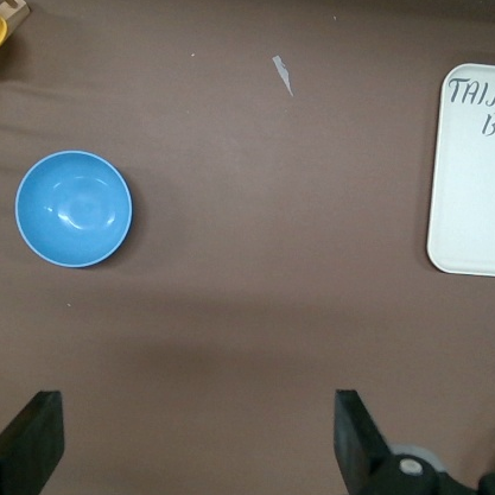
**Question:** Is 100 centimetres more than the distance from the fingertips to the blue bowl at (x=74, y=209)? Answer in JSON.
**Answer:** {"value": true}

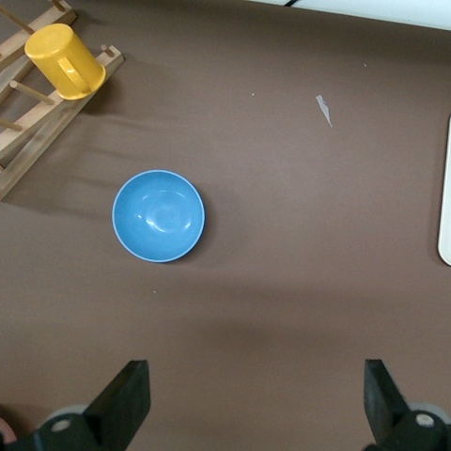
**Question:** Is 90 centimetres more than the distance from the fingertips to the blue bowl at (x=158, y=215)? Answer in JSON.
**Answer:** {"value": true}

